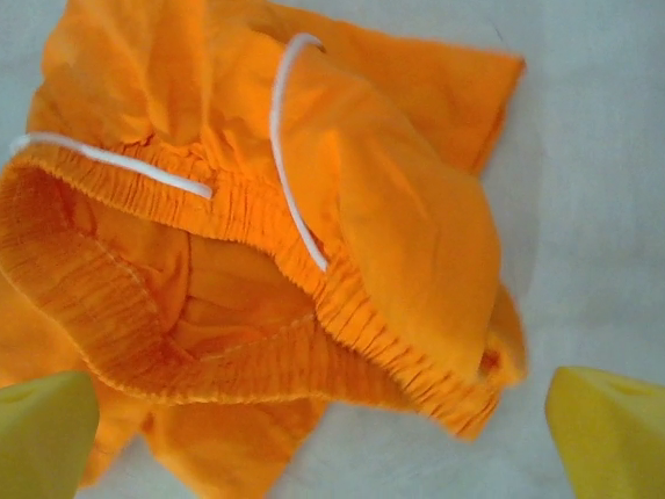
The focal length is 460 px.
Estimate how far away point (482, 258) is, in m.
0.177
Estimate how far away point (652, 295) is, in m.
0.224
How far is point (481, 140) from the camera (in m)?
0.252
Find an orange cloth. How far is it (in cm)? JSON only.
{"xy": [218, 341], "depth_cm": 25.5}
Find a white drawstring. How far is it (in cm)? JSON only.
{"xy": [303, 40], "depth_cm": 23.3}
